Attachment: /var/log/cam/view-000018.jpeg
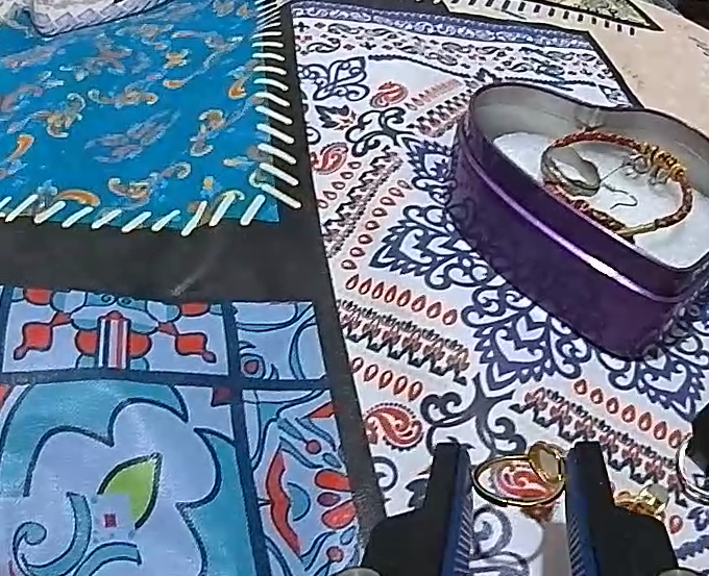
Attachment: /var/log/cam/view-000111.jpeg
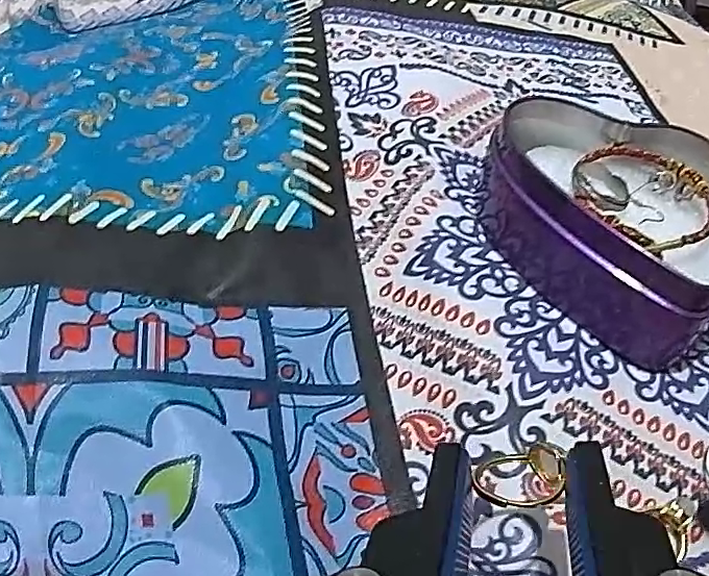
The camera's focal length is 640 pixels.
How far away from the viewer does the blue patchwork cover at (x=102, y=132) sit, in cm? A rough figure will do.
23cm

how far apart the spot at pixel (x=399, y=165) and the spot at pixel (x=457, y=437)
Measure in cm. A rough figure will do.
11cm

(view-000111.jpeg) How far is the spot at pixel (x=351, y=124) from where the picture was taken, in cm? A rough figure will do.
25cm

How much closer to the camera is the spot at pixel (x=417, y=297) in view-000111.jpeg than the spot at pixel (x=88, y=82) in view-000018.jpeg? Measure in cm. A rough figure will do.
6cm

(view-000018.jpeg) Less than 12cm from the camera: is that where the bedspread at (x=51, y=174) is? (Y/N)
N

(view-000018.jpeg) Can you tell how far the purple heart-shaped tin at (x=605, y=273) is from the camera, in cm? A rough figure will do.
16cm

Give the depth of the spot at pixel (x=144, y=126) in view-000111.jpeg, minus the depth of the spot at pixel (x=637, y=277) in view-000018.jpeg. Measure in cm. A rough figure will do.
9cm

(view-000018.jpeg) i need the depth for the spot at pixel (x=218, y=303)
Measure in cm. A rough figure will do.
18cm

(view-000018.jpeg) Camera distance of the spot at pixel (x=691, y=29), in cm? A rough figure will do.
38cm

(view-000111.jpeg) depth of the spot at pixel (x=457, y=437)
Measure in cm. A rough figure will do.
16cm

